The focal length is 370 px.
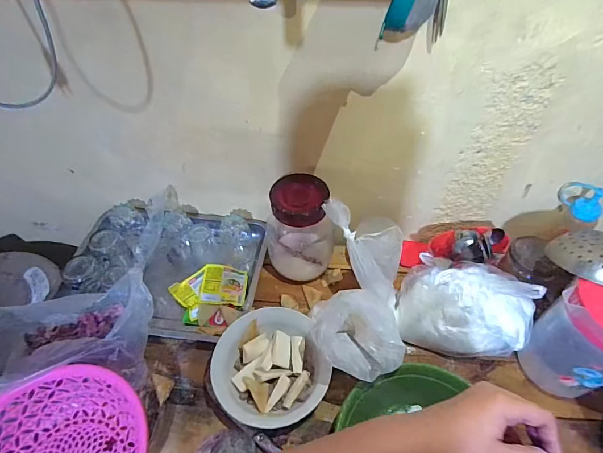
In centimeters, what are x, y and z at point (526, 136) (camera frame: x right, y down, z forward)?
(36.2, -14.4, 59.6)

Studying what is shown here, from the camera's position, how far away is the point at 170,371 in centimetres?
65.3

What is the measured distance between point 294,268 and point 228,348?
0.212 meters

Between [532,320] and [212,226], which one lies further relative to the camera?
[212,226]

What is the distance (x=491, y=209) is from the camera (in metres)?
0.713

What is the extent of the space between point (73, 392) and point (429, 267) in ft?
2.012

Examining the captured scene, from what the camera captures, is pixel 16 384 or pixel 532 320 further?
pixel 532 320

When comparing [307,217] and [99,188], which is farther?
[99,188]

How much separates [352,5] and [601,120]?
41.9 centimetres

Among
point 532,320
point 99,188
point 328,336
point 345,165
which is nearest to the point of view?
point 328,336

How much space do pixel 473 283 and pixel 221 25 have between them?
1.772 feet

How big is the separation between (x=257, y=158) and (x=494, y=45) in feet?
1.389

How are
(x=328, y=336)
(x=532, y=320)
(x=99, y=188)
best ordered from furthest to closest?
(x=99, y=188)
(x=532, y=320)
(x=328, y=336)

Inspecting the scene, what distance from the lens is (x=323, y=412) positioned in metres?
0.599

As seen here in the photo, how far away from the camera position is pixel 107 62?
0.587 m

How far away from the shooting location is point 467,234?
682mm

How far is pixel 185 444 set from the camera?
55.4 centimetres

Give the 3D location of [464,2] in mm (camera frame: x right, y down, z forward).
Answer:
(204, -280, 465)

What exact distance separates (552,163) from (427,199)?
8.29 inches

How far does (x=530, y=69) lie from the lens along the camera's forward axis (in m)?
0.520

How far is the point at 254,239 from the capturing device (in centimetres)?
80.2

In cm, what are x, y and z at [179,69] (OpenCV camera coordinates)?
(-19.3, -24.8, 58.8)

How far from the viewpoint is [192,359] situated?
65.6 centimetres
